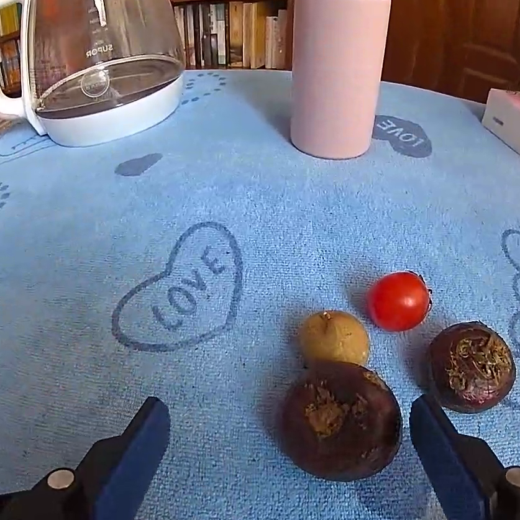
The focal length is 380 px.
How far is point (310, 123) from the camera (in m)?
0.252
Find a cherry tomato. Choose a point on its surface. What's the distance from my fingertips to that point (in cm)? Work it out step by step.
Where the fingertips would meet: pixel (288, 398), depth ~ 13.1 cm
Cherry tomato: pixel (398, 302), depth ~ 15.5 cm
Forward = object depth - fingertip depth = 15.5 - 13.1 = 2.4 cm
Right of the fingertips ~ 4.6 cm
Down from the fingertips ~ -3.3 cm
Distance = sqrt(forward**2 + right**2 + down**2) = sqrt(2.4**2 + 4.6**2 + (-3.3)**2) = 6.1 cm
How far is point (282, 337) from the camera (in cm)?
16.3
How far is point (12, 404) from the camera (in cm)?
12.9
